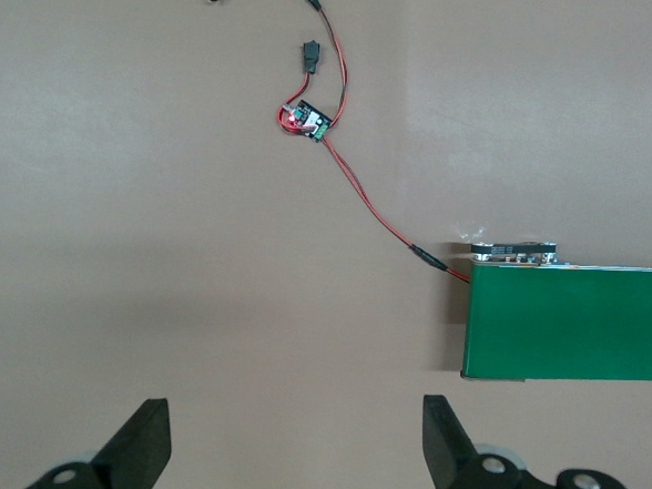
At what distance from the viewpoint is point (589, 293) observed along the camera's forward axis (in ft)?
1.778

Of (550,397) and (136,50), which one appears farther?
(550,397)

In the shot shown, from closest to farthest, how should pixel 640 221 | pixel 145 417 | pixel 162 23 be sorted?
pixel 145 417, pixel 162 23, pixel 640 221

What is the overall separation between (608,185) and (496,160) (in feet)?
0.537

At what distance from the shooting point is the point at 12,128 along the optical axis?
0.562m

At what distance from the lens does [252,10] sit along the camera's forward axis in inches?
21.56

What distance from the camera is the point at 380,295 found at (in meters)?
0.609

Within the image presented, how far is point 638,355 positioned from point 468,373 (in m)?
0.221

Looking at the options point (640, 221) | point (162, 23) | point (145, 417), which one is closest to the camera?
point (145, 417)

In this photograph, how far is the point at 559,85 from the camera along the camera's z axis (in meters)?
0.569

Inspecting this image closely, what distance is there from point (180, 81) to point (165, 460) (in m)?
0.520

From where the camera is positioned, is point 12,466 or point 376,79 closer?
point 376,79

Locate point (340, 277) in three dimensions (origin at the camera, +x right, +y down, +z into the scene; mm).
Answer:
(21, 47, 604)

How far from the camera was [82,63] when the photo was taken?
21.76 inches

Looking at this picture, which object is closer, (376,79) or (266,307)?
(376,79)

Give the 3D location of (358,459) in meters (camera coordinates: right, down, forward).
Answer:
(0.049, 0.326, 0.647)

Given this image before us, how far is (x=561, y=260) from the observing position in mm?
607

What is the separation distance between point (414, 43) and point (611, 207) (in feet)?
1.169

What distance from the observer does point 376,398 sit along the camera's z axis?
0.633 meters

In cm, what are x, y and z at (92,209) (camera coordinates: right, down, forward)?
(-31.8, -4.8, 58.2)

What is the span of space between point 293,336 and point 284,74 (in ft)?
1.175

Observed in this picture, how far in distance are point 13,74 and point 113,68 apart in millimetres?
129

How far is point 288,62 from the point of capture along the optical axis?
55.8cm
